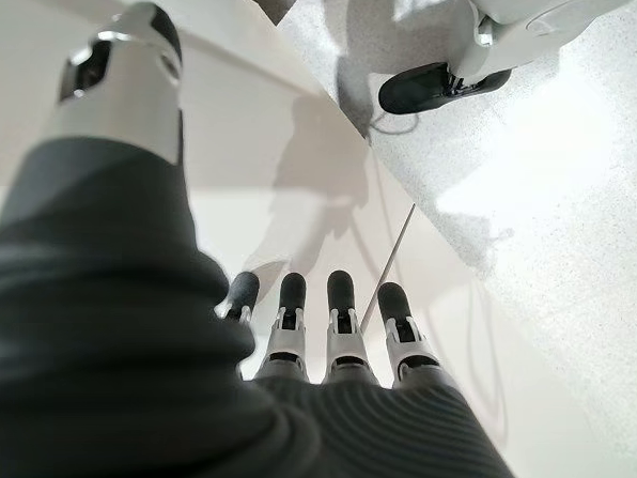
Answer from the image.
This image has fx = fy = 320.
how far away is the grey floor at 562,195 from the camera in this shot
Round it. The grey floor at 562,195 sits about 53 cm away.
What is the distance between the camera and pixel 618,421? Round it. Close to 58 cm.
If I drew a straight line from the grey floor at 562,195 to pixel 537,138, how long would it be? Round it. Around 10 cm, point to point.
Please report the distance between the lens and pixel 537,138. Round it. About 53 cm.
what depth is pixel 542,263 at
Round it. About 57 cm from the camera.
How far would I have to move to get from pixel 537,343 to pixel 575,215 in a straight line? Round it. I get 24 cm.
